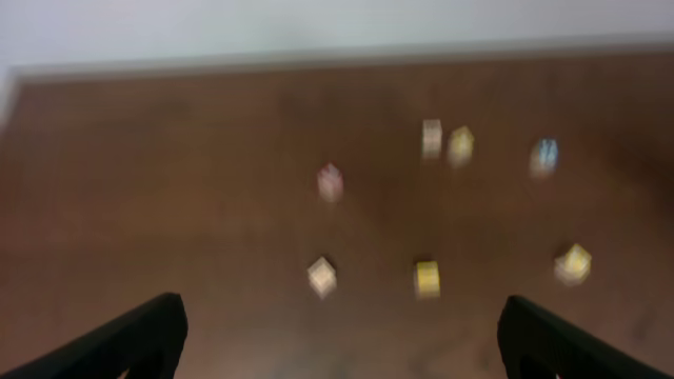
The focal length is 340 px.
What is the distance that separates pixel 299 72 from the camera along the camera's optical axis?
0.676 metres

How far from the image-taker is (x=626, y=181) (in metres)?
0.594

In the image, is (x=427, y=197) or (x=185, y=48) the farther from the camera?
(x=185, y=48)

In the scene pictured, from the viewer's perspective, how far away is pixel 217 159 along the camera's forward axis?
0.604 metres

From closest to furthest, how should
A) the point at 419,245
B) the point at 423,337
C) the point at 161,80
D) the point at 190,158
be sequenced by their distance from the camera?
1. the point at 423,337
2. the point at 419,245
3. the point at 190,158
4. the point at 161,80

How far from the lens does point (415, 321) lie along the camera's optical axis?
0.507 meters

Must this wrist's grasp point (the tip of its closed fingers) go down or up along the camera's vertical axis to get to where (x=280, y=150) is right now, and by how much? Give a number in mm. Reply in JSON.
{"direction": "up", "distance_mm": 105}

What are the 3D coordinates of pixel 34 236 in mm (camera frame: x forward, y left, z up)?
(547, 494, -75)

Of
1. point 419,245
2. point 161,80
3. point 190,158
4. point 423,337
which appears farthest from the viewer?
point 161,80

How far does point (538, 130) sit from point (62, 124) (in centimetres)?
88.3

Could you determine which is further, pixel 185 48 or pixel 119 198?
pixel 185 48

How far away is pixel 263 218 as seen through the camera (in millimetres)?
563

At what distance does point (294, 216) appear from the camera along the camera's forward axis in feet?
1.855

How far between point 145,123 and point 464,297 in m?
0.630

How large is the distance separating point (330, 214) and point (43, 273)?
455mm

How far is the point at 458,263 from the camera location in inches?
21.22

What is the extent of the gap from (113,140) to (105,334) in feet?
2.195

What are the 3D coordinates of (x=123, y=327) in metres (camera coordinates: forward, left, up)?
(0.071, 0.045, -0.029)

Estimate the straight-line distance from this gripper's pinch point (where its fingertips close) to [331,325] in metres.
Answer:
0.441

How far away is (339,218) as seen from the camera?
56.4cm

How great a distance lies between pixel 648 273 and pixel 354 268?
0.465 m

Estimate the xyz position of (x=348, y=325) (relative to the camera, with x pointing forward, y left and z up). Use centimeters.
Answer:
(50.4, -1.2, -20.0)

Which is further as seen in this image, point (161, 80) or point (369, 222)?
point (161, 80)

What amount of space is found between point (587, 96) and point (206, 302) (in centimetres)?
78.3

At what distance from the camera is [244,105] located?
25.44 inches

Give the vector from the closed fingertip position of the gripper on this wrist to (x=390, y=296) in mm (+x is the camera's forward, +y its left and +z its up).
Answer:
(424, -77, -128)

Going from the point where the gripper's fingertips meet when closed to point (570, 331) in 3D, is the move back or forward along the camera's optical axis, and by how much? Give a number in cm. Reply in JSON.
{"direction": "back", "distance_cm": 2.5}
